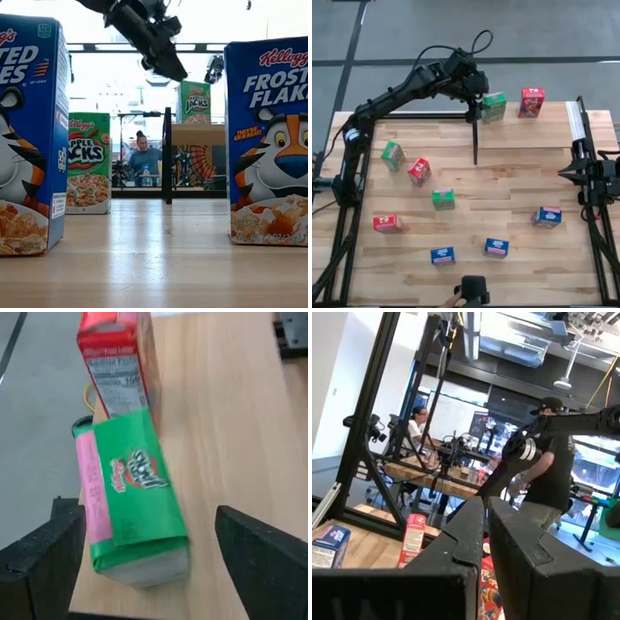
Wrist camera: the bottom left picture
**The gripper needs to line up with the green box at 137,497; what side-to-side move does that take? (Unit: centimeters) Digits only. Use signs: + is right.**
-0.6

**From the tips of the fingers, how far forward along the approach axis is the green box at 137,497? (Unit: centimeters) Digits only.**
0.9

